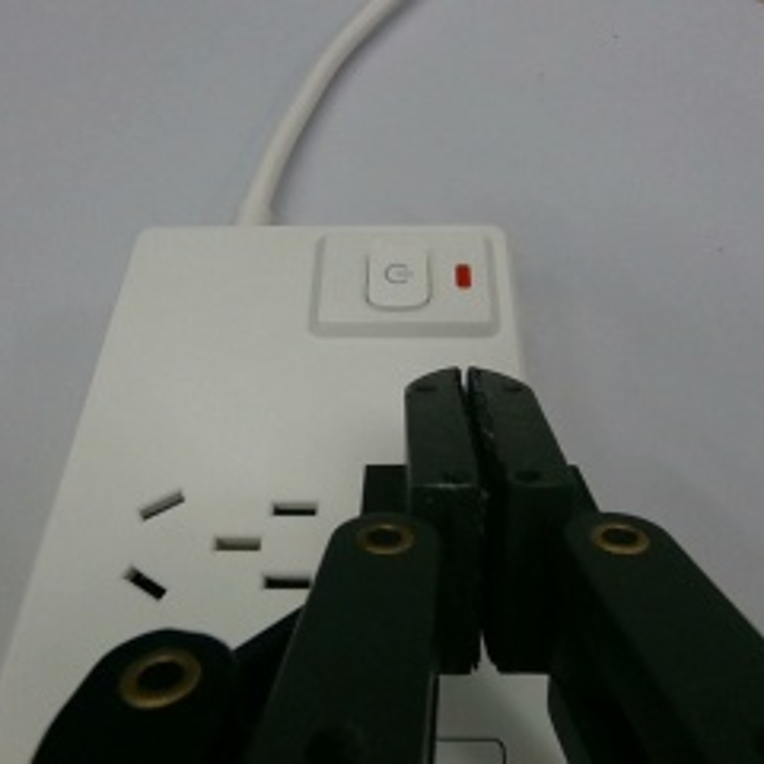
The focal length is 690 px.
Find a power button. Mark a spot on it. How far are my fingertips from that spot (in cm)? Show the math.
Where the fingertips would meet: at (457, 421), depth ≈ 11.2 cm
Power button: at (396, 262), depth ≈ 14.7 cm
Ahead = object depth − fingertip depth = 14.7 − 11.2 = 3.5 cm
Right of the fingertips ≈ -1.0 cm
Down from the fingertips ≈ -3.2 cm
Distance = √(ahead² + right² + down²) = √(3.5² + (-1.0)² + (-3.2)²) = 4.8 cm
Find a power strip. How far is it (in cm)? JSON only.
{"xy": [278, 326], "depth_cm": 14.1}
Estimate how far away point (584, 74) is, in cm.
23.2
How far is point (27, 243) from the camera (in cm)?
19.0
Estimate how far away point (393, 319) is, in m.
0.139
